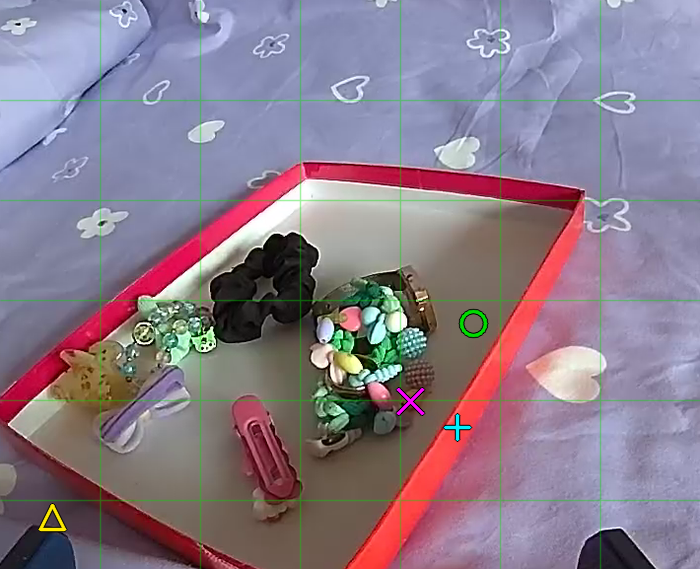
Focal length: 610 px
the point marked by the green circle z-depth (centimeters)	30.0
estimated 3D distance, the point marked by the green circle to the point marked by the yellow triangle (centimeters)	22.5
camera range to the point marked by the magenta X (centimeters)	25.0
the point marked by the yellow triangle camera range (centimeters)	24.1
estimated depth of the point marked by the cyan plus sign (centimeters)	21.4
